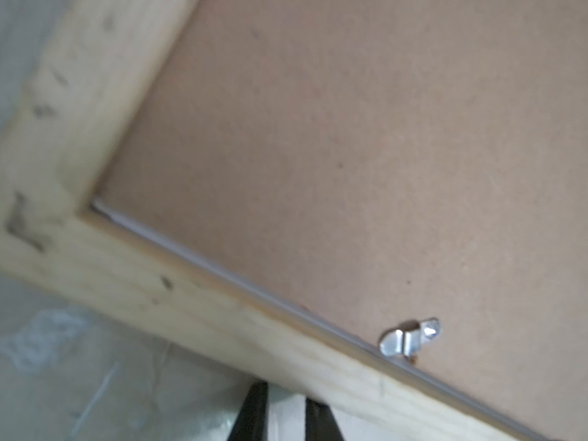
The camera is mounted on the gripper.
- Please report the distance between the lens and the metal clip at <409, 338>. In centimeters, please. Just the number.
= 10.0
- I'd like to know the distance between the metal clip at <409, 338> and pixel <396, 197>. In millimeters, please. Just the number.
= 46
